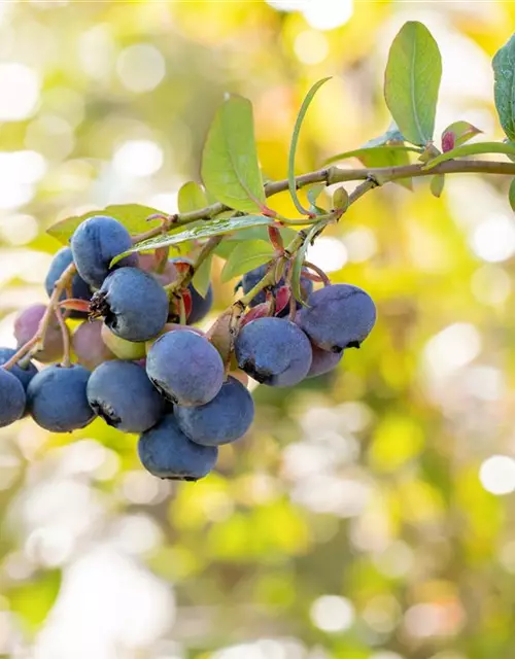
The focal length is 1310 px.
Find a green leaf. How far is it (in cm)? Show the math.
Pixel: (199, 232)
Endpoints: (110, 263), (269, 217)
Size in pixels = √((269 − 110)² + (263 − 217)²) = 166 px
True size ≈ 2.8 cm
Distance = focal length × true size / size in pixels = 1310 × 2.8 / 166 = 22.1 cm
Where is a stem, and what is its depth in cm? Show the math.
Pixel: (65, 336)
Endpoints: (58, 301), (68, 368)
Size in pixels = √((68 − 58)² + (368 − 301)²) = 68 px
True size ≈ 1.3 cm
Distance = focal length × true size / size in pixels = 1310 × 1.3 / 68 = 25.0 cm
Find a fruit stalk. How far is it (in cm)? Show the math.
Pixel: (195, 266)
Endpoints: (169, 293), (220, 236)
Size in pixels = √((220 − 169)² + (293 − 236)²) = 76 px
True size ≈ 1.4 cm
Distance = focal length × true size / size in pixels = 1310 × 1.4 / 76 = 24.1 cm
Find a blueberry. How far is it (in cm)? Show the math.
Pixel: (174, 452)
Endpoints: (139, 438), (211, 469)
Size in pixels = √((211 − 139)² + (469 − 438)²) = 78 px
True size ≈ 1.5 cm
Distance = focal length × true size / size in pixels = 1310 × 1.5 / 78 = 25.2 cm
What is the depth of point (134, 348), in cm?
24.6
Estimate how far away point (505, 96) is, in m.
0.239
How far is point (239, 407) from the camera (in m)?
0.240
